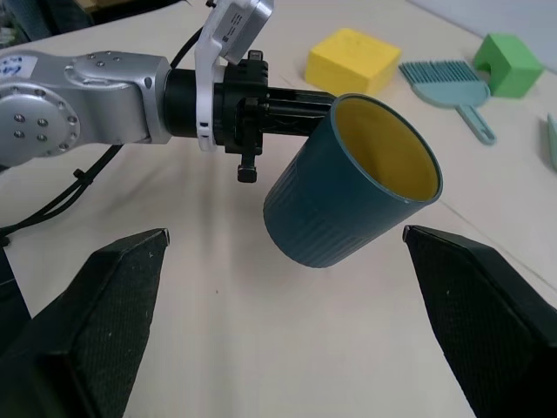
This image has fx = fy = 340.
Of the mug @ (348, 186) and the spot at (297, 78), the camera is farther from the spot at (297, 78).
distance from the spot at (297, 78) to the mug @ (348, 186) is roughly 0.373 m
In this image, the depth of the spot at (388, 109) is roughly 0.211 m.
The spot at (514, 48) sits 0.499 m from the camera.
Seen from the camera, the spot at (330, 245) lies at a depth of 0.207 m.
